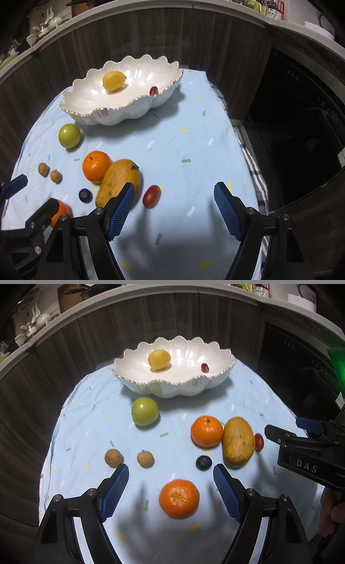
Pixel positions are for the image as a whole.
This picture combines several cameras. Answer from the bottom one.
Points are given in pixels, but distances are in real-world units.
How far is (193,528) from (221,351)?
1.238 ft

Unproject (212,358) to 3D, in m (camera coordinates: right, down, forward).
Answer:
(0.112, -0.196, 0.312)

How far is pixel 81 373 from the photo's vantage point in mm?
595

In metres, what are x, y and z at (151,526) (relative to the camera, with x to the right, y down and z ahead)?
(-0.023, 0.115, 0.128)

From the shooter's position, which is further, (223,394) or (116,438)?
(223,394)

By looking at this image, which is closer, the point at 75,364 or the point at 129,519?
the point at 129,519

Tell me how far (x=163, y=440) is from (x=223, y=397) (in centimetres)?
15.5

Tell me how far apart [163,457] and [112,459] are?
0.243ft

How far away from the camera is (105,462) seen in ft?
0.609

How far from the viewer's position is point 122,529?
124mm

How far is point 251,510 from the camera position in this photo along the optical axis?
5.5 centimetres

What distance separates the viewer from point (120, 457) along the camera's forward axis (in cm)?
17.7

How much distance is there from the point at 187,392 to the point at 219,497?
0.169m

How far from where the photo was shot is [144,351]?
339 mm

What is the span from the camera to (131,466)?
18.1 centimetres

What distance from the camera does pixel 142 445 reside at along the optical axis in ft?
0.666

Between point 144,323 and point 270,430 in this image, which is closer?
point 270,430
